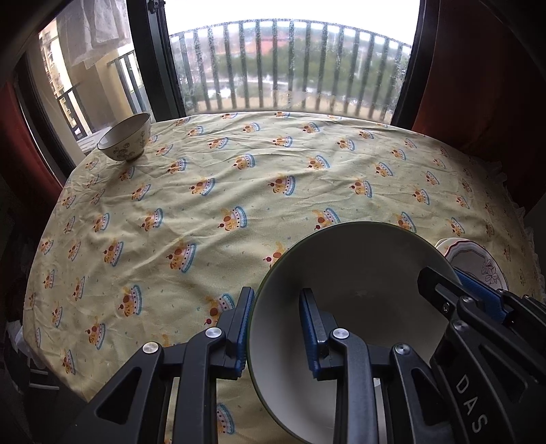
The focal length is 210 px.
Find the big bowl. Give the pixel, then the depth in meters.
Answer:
(348, 273), 0.123 meters

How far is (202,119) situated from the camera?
0.406 m

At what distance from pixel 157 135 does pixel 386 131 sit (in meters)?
0.525

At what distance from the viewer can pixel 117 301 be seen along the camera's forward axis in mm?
198

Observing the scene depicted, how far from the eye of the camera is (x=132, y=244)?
0.238 meters

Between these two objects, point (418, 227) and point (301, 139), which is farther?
point (301, 139)

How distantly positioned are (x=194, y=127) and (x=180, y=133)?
0.034 metres

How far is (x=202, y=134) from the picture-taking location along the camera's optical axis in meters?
0.369

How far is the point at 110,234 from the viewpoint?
0.808 feet

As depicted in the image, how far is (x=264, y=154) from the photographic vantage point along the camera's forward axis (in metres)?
0.324

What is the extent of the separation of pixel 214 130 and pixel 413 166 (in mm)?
403

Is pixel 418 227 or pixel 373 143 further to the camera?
pixel 373 143

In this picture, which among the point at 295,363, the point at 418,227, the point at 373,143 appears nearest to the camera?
the point at 295,363

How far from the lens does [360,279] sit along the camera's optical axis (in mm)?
124

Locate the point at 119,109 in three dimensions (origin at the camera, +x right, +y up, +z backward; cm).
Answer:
(-179.2, 149.8, -157.5)

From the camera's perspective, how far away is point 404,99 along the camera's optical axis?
451 millimetres

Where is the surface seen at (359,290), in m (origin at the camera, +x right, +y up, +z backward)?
(0.054, -0.033, -0.125)

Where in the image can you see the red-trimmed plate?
(478, 263)

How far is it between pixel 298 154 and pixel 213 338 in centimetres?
31.5
